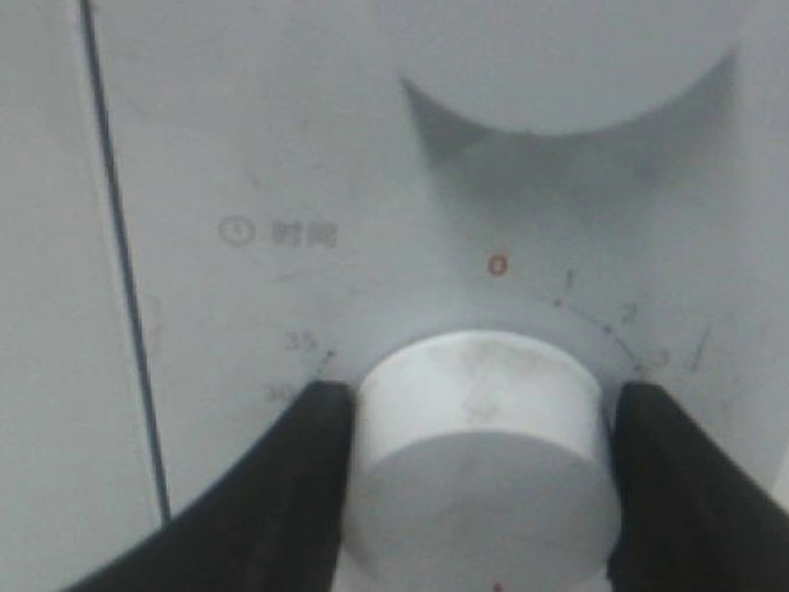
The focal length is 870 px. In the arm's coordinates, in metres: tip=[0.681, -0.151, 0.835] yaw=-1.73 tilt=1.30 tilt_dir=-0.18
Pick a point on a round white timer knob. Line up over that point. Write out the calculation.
Round white timer knob: at (478, 461)
Going straight down, the gripper lands at: (481, 447)
Error right in the image ≈ -0.001 m
Error up in the image ≈ -0.010 m
Image right, in the arm's axes = (cos(yaw), sin(yaw)) = (cos(-1.73), sin(-1.73)) = (-0.159, -0.987)
Image up, in the arm's axes = (-sin(yaw), cos(yaw)) = (0.987, -0.159)
Move = error right × image right + error up × image up = -0.001 × (-0.159, -0.987) + (-0.010) × (0.987, -0.159) = (-0.010, 0.003) m
New position = tip + move = (0.681, -0.151) + (-0.010, 0.003) = (0.671, -0.148) m
Length of the move = √((-0.010)² + 0.003²) = 0.010 m
Lined up to begin with (within 0.02 m)? 0.010 < 0.02, so yes
